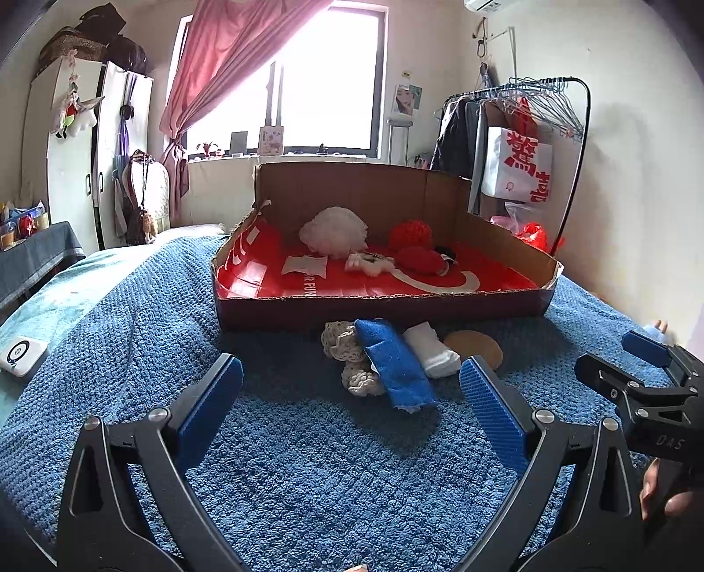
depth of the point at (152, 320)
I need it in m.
Its depth is about 0.204 metres.
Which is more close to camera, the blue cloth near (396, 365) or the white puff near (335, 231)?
The blue cloth, I think.
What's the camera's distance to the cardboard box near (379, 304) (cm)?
Around 21.2 centimetres.
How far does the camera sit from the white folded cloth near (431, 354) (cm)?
Roughly 19.1 centimetres from the viewpoint.
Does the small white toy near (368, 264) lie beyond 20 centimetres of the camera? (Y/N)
Y
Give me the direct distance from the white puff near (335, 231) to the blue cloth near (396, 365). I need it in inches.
Straight line: 9.7 inches.
